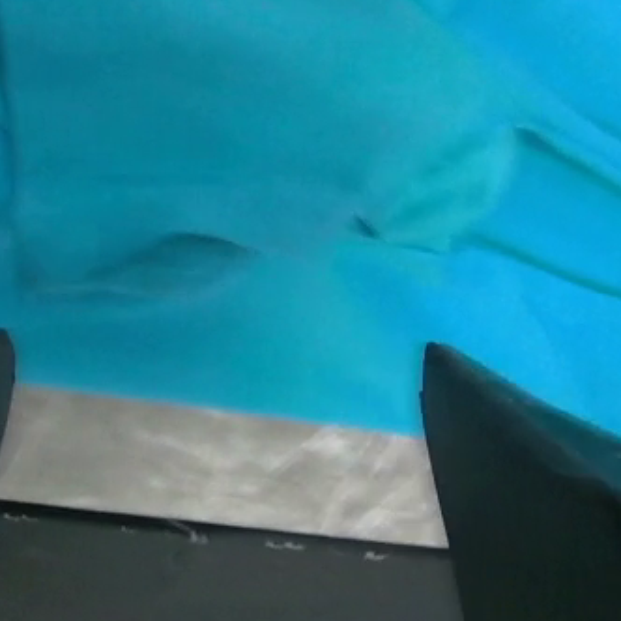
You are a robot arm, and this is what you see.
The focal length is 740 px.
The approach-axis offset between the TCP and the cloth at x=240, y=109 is 8 cm.
